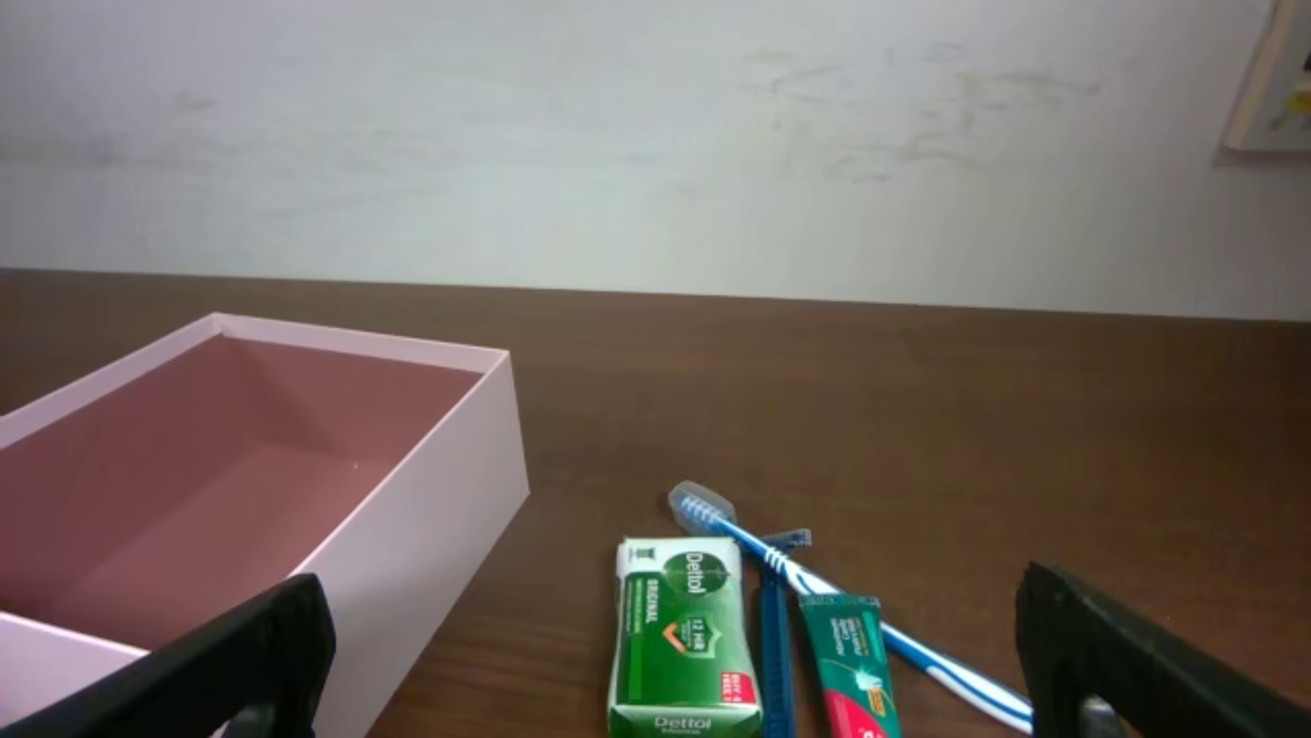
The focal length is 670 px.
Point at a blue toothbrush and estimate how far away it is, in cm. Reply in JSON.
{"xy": [703, 511], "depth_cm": 33.4}
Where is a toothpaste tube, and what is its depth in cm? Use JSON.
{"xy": [840, 616], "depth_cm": 28.0}
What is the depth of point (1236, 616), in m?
0.300
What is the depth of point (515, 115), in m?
0.576
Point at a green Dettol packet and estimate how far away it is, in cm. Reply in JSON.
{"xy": [685, 693], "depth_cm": 23.6}
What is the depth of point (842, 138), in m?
0.549
